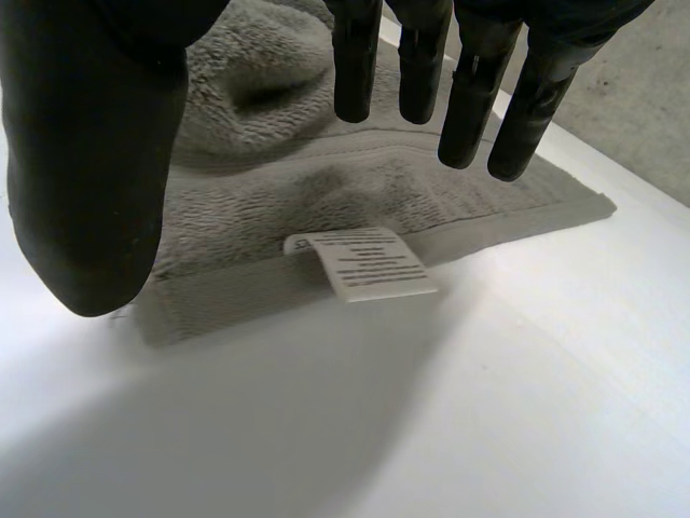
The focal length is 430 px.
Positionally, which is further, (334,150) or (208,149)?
(334,150)

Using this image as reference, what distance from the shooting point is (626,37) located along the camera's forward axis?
564mm

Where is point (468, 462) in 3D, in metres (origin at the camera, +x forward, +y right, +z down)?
(0.133, 0.040, 0.065)

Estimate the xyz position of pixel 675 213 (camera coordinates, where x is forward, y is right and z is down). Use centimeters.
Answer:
(51.4, 40.9, -5.2)

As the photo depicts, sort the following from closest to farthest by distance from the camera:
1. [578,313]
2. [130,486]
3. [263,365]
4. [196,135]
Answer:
[130,486]
[263,365]
[196,135]
[578,313]

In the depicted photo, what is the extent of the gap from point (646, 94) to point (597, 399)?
22.32 inches

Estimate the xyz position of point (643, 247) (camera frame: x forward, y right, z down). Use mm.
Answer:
(349, 251, -6)

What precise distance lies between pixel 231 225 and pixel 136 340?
5.8 centimetres

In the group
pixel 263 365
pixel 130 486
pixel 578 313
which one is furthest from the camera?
pixel 578 313

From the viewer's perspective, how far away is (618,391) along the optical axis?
19.1 cm

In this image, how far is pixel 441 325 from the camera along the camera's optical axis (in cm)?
17.5

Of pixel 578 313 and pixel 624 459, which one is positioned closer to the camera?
pixel 624 459

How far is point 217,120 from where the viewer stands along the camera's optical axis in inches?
6.45

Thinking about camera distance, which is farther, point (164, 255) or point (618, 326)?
point (618, 326)

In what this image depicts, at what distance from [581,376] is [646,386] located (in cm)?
4.4

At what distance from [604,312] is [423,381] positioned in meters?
0.150

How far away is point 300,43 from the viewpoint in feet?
0.648

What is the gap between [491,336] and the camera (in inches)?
7.18

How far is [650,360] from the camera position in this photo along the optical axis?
222 millimetres

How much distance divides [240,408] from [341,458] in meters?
0.031

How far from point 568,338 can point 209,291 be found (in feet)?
0.556

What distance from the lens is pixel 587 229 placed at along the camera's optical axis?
31.9 centimetres

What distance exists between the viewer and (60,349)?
0.112 meters
